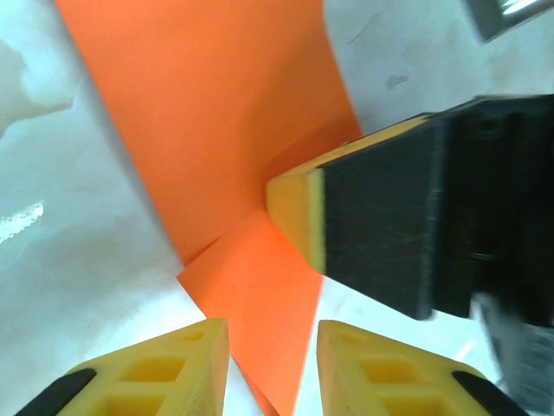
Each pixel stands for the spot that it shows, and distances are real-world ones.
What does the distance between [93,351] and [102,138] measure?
0.073 metres

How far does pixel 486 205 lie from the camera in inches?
3.32

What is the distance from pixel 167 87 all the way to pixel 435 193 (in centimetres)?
9.2

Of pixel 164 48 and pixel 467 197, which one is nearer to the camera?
pixel 467 197

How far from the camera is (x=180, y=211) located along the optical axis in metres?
0.125

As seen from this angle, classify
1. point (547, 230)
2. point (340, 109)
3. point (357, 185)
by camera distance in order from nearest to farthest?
point (547, 230)
point (357, 185)
point (340, 109)

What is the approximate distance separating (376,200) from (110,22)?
0.327 feet

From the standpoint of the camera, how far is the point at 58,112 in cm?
10.5

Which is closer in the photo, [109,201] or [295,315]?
[109,201]

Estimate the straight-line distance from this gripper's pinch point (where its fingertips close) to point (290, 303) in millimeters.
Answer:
58

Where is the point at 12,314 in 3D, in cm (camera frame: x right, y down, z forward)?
(-8.2, 3.2, 10.6)

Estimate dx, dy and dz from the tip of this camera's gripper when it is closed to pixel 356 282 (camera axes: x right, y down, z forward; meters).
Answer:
(0.025, -0.012, 0.011)

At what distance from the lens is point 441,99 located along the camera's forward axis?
177mm

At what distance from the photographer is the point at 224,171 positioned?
0.427ft

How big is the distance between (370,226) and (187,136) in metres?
0.071

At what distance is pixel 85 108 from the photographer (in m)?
0.108

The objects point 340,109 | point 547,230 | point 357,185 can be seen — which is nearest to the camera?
point 547,230

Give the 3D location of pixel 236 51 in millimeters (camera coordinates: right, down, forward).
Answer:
(-13, -59, 126)

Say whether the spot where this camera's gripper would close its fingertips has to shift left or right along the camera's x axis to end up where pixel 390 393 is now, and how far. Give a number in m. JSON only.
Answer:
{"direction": "right", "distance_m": 0.020}

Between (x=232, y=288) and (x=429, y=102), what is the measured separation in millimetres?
135

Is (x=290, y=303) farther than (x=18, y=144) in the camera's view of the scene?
Yes

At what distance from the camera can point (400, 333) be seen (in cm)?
18.4

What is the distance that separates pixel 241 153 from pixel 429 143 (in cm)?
7.1

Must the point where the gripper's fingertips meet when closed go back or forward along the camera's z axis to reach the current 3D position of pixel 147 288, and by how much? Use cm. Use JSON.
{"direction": "forward", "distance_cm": 2.9}

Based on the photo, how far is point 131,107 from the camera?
11.3 centimetres

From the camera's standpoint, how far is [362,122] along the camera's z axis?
156mm

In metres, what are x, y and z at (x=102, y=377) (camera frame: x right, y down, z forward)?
(-0.031, 0.030, 0.061)
